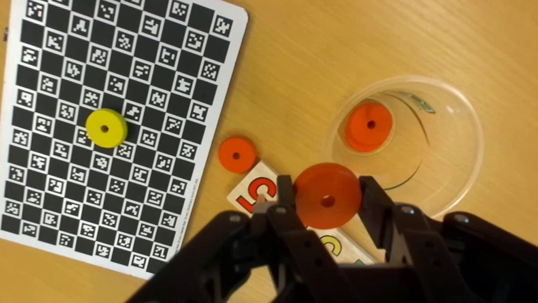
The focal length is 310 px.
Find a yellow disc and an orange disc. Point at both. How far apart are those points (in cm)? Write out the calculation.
Yellow disc: at (98, 122), depth ≈ 28.6 cm
Orange disc: at (328, 179), depth ≈ 15.3 cm
Gap in the image plane ≈ 19.2 cm
Depth gap = 28.6 - 15.3 = 13.3 cm
Straight-line distance = sqrt(gap in the image plane^2 + depth gap^2) = sqrt(19.2^2 + 13.3^2) = 23.4 cm
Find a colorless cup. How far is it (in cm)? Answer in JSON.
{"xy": [474, 130], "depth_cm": 28.1}
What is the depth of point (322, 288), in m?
0.08
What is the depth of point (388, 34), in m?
0.27
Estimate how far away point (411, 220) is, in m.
0.12
